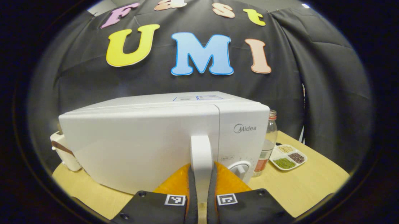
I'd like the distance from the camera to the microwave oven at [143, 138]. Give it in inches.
5.0in.
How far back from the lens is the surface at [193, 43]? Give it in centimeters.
55.8cm.
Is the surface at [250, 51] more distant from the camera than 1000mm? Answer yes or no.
No.
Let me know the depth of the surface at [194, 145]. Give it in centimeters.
12.1cm.
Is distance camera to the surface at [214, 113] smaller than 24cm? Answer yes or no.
Yes.
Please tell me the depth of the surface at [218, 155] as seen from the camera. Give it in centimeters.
14.6cm.
